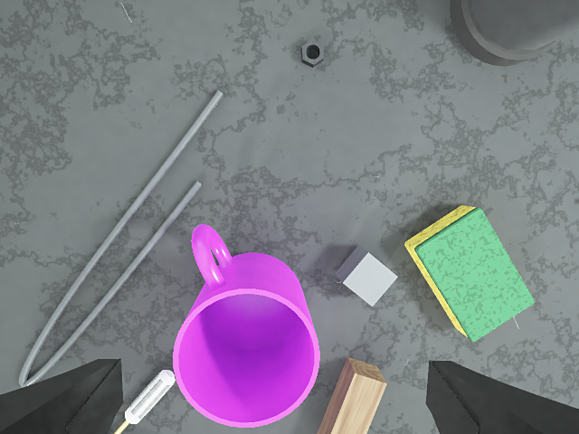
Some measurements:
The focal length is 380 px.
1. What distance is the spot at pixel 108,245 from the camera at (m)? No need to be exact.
0.30m
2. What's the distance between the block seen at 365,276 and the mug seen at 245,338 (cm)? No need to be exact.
11cm
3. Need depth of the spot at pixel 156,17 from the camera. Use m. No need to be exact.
0.28m
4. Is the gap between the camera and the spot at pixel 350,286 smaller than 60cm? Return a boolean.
true
